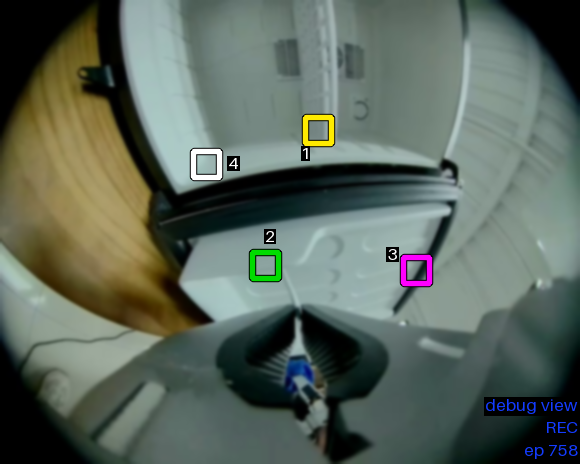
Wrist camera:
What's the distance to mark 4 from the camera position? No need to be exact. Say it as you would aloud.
eighteen centimetres
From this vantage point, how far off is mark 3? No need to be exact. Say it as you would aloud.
twenty-four centimetres
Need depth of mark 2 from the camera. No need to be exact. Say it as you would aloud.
ten centimetres
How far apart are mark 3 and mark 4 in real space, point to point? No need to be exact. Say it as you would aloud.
forty-five centimetres
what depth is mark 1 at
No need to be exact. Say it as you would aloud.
twenty centimetres
